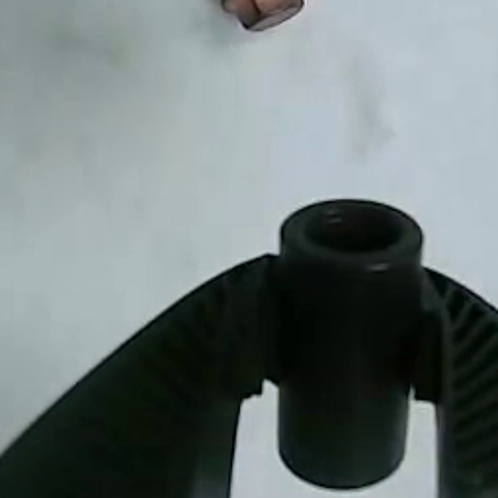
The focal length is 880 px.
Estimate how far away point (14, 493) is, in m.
0.085
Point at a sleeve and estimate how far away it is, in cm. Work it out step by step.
Location: (352, 379)
Opposite edges: (357, 200), (357, 489)
Span in the image = 489 - 200 = 289 px
Physical span ≈ 4.3 cm
Distance from the camera = focal length · physical span / span in the image = 880 · 4.3 / 289 = 13.1 cm
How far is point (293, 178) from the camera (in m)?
0.211
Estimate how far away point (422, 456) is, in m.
0.217
